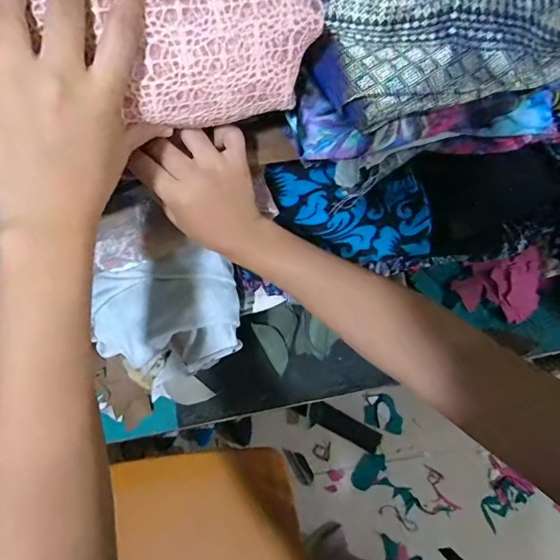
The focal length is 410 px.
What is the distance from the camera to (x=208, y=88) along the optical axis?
25.3cm

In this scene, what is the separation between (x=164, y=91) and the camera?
246 millimetres

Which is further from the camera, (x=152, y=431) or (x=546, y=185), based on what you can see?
(x=152, y=431)

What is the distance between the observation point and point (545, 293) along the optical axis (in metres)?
0.84

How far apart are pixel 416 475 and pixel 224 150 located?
1.26 metres

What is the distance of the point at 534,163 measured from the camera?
1.791 feet

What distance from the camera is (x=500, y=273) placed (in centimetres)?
85.0

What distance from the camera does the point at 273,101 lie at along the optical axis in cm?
28.1

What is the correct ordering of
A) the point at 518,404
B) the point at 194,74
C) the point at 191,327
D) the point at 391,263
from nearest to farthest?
the point at 194,74, the point at 518,404, the point at 191,327, the point at 391,263

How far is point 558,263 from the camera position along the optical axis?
0.61m

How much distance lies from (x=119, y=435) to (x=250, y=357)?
0.852ft

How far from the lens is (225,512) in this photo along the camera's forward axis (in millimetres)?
748

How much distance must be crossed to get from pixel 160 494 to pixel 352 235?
1.891 feet

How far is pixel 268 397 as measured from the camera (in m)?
0.76

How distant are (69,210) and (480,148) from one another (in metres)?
0.33

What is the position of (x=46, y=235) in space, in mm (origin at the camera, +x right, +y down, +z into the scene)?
(-123, -23, 216)

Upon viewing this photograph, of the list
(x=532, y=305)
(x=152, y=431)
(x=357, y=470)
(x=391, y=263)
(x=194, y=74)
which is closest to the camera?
(x=194, y=74)

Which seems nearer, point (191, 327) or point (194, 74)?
point (194, 74)

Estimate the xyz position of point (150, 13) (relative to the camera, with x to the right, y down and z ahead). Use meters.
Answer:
(-0.072, -0.148, 0.227)

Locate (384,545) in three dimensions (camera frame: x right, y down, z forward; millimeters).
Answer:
(300, 762, 1177)

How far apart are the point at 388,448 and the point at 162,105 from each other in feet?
4.25

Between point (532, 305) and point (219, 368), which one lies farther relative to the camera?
point (532, 305)

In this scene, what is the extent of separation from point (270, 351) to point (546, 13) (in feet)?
1.99
